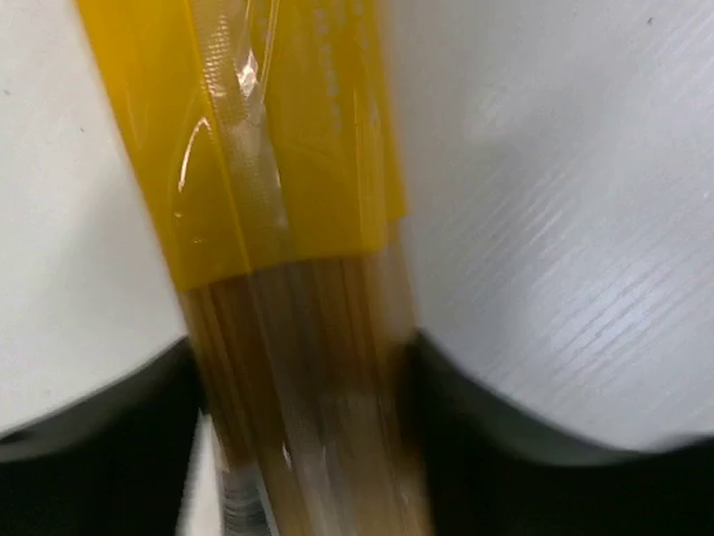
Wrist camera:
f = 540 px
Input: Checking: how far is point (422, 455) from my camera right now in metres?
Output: Seen from the camera, point (422, 455) lies at a depth of 0.115 m.
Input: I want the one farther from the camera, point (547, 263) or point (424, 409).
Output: Between point (547, 263) and point (424, 409), the object deeper in the scene is point (547, 263).
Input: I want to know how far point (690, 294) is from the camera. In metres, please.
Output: The camera's distance to point (690, 294) comes out to 0.148 m.
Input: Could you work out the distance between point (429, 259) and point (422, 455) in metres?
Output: From point (429, 259) to point (422, 455) it is 0.055 m.
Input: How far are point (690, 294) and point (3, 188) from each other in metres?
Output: Measured in 3D, the distance from point (690, 294) to point (3, 188) is 0.195 m.
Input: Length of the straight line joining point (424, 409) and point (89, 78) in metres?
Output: Taking depth into account, point (424, 409) and point (89, 78) are 0.120 m apart.
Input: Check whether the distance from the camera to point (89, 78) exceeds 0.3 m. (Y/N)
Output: N.
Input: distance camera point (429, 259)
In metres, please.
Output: In this image, the depth of point (429, 259) is roughly 0.150 m.
